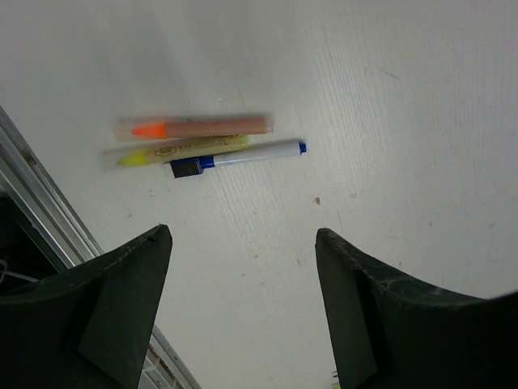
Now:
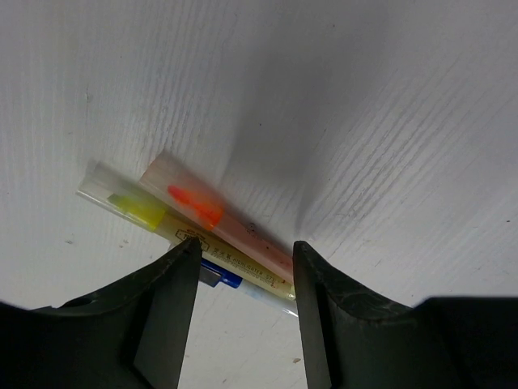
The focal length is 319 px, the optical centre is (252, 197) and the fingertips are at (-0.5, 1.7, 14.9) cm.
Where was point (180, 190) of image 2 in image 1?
[138, 129]
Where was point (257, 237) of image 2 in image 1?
[194, 123]
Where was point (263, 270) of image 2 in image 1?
[214, 139]
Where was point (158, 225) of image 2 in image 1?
[145, 158]
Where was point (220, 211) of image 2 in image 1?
[163, 125]
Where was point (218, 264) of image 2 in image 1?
[189, 156]
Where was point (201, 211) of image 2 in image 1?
[153, 130]
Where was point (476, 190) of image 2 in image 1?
out of view
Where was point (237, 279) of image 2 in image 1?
[209, 158]
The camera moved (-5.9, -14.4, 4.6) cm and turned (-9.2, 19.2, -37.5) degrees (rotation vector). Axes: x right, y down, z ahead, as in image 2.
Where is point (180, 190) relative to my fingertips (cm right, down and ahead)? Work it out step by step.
In image 1: (138, 129)
Lens distortion: small
Without the rotation = (138, 129) rotated by (9.2, -19.2, 37.5) degrees = (97, -51)
Parallax in y = -51 - 190 = -241 px
Pixels from centre = -51 - 197 = -248 px
Depth = (focal length * move down - pixels from centre * move ahead) / parallax = (319 * (-14.4) - (-248) * 4.6) / (-241) = (-4593.6 - (-1140.8)) / (-241) = -3452.8 / (-241) = 14.3 cm
Right of the camera = (x - centre x) * depth / focal length = (180 - 252) * 14.3 / 319 = -3.2 cm
Down from the camera = (y - centre y) * depth / focal length = (190 - 197) * 14.3 / 319 = -0.3 cm
Offset = (right, down, depth) - fingertips = (-3.2, -0.3, 14.3) - (-0.5, 1.7, 14.9) = (-2.7, -2.0, -0.6) cm
Between the fingers? maybe
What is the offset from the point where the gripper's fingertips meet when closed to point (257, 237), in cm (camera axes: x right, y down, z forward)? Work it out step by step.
In image 1: (194, 123)
Lens distortion: small
Without the rotation = (194, 123) rotated by (9.2, -19.2, 37.5) degrees = (161, -2)
Parallax in y = -2 - 237 = -239 px
Pixels from centre = -2 - 197 = -199 px
Depth = (focal length * move down - pixels from centre * move ahead) / parallax = (319 * (-14.4) - (-199) * 4.6) / (-239) = (-4593.6 - (-915.4)) / (-239) = -3678.2 / (-239) = 15.4 cm
Right of the camera = (x - centre x) * depth / focal length = (257 - 252) * 15.4 / 319 = 0.2 cm
Down from the camera = (y - centre y) * depth / focal length = (237 - 197) * 15.4 / 319 = 1.9 cm
Offset = (right, down, depth) - fingertips = (0.2, 1.9, 15.4) - (-0.5, 1.7, 14.9) = (0.7, 0.2, 0.5) cm
Between the fingers? yes
